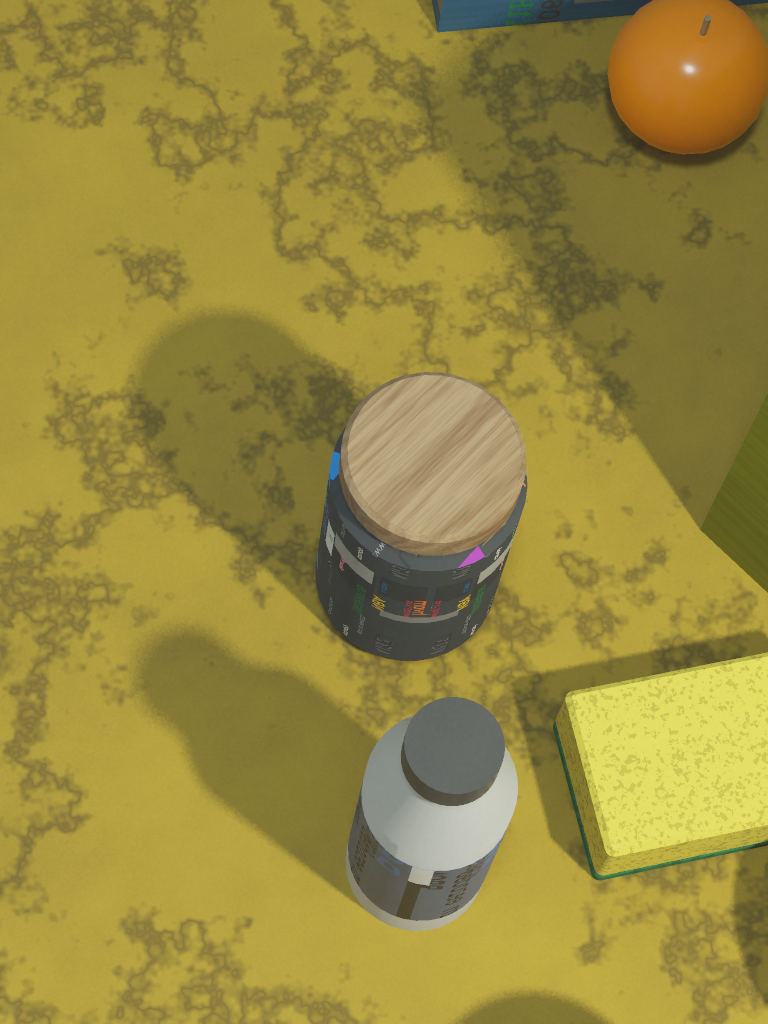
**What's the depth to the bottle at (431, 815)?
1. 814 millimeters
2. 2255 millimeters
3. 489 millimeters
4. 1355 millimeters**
1

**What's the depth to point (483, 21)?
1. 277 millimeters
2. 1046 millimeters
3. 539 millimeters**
2

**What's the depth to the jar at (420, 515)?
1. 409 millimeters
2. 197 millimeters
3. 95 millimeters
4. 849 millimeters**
4

